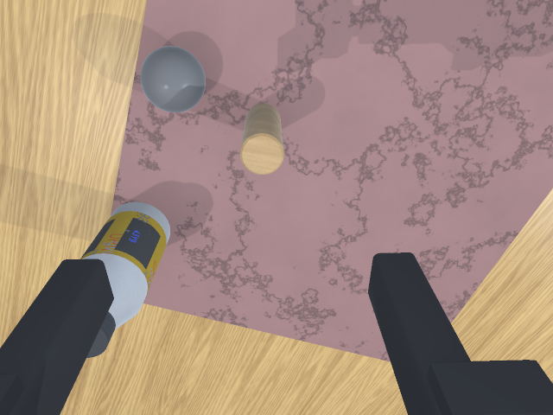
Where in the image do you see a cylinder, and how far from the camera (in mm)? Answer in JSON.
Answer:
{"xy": [262, 140], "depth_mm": 217}

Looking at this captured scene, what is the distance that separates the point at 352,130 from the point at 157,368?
0.308 metres

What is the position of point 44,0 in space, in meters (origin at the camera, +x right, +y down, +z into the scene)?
(-0.144, -0.128, 0.243)

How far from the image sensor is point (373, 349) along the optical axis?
1.297ft

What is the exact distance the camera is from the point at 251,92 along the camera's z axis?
27.1 cm

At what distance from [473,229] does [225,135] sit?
0.218 meters

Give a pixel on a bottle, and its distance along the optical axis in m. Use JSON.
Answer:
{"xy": [128, 262], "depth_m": 0.250}

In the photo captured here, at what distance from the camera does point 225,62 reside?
0.859 ft

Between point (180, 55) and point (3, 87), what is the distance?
0.134 metres

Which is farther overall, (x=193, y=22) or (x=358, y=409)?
(x=358, y=409)

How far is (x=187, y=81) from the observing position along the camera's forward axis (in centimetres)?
23.2

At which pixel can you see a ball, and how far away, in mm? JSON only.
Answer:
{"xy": [173, 79], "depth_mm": 229}

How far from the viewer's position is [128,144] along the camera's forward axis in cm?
28.8

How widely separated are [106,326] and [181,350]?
0.188 meters

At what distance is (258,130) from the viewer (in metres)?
0.220

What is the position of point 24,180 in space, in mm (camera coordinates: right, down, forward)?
(-193, -21, 300)

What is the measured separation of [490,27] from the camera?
0.835 ft

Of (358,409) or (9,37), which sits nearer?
(9,37)

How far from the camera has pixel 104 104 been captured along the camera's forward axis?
0.274 meters

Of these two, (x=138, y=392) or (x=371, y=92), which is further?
(x=138, y=392)
